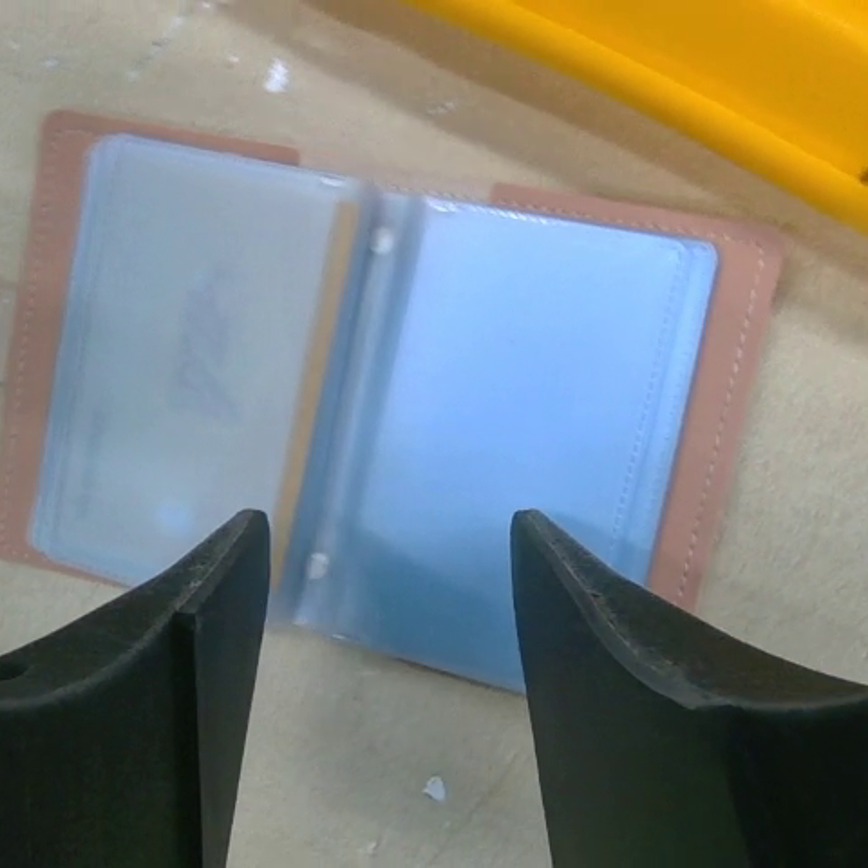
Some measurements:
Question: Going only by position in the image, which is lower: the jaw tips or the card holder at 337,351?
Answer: the jaw tips

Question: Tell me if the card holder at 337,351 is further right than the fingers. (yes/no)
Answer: no

